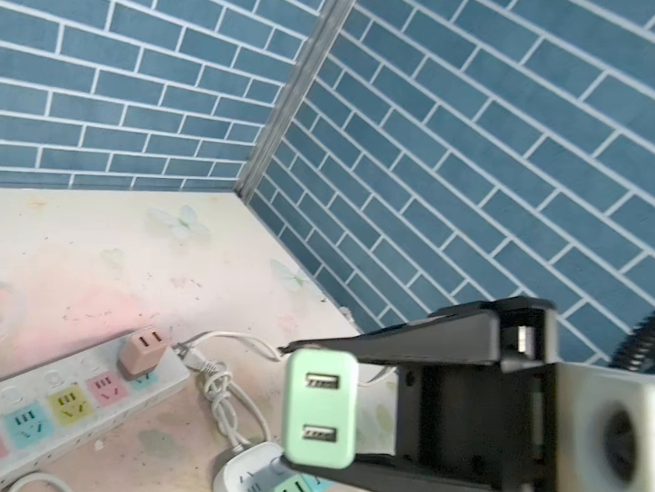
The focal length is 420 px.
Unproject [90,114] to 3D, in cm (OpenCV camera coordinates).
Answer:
(-36.1, -19.3, 60.8)

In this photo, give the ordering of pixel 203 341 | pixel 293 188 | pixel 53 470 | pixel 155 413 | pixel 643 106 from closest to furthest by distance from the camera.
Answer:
1. pixel 53 470
2. pixel 155 413
3. pixel 203 341
4. pixel 643 106
5. pixel 293 188

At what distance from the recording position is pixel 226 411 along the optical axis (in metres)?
0.475

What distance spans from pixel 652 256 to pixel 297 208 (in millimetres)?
549

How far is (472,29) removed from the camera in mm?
778

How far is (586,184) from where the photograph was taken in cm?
72.3

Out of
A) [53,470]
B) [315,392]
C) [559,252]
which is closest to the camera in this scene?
[315,392]

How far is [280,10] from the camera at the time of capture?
2.615 ft

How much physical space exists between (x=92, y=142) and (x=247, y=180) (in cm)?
41.0

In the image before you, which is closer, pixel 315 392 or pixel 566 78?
pixel 315 392

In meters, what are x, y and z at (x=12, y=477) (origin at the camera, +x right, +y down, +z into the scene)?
(-0.249, 0.173, 0.270)

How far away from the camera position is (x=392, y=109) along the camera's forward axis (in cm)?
84.5

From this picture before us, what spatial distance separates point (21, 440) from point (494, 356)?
1.123 feet

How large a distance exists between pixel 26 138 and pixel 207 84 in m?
0.323

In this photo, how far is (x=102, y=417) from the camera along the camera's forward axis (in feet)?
1.125

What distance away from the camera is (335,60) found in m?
0.887

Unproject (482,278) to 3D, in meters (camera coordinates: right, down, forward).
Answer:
(0.238, 0.057, 0.792)

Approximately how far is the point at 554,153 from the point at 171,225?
574 mm

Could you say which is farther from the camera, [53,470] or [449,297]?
[449,297]

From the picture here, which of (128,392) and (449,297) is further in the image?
(449,297)

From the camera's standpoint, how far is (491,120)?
0.774m

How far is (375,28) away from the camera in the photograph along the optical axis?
847 mm

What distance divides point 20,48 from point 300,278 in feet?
1.810
